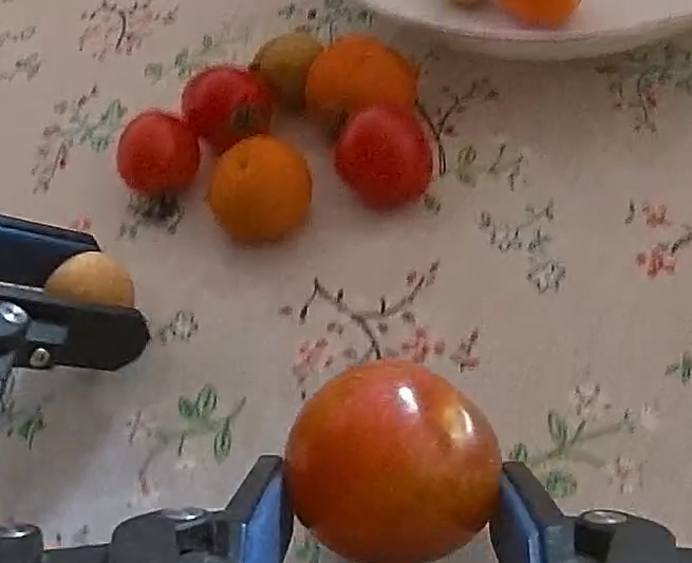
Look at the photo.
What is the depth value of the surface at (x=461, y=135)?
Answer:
25.3 cm.
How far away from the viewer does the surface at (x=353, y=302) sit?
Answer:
22.1 cm.
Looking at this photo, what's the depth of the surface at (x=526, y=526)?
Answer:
10.6 cm.
